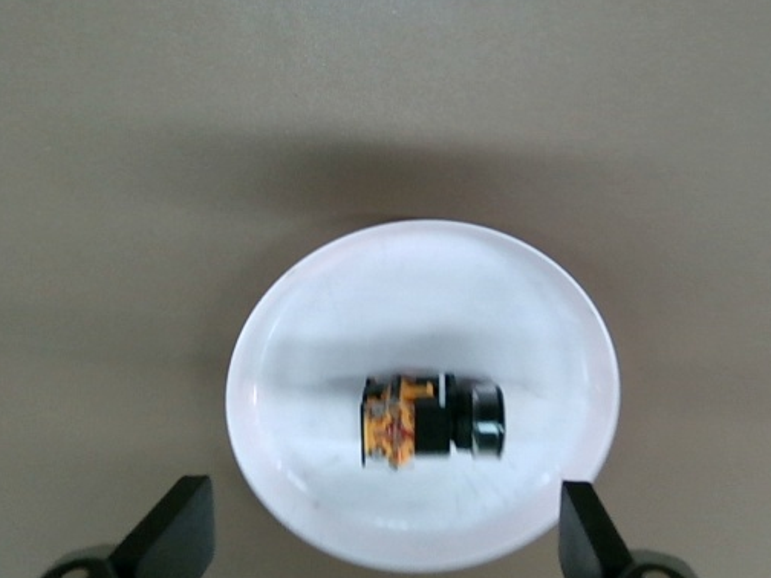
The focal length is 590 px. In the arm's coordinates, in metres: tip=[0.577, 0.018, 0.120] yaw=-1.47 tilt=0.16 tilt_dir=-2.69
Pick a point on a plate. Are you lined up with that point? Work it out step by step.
Plate: at (412, 298)
Spot straight below the gripper: (390, 333)
Gap right in the picture ≈ 0.011 m
Gap up in the picture ≈ 0.018 m
Picture right, in the arm's axes = (cos(yaw), sin(yaw)) = (cos(-1.47), sin(-1.47)) = (0.101, -0.995)
Picture up, in the arm's axes = (-sin(yaw), cos(yaw)) = (0.995, 0.101)
Move = gap right × picture right + gap up × picture up = 0.011 × (0.101, -0.995) + 0.018 × (0.995, 0.101) = (0.019, -0.009) m
New position = tip + move = (0.577, 0.018) + (0.019, -0.009) = (0.596, 0.009) m
Distance to move = √(0.019² + (-0.009)²) = 0.021 m
Lined up (within 0.02 m)? 0.021 ≥ 0.02, so no
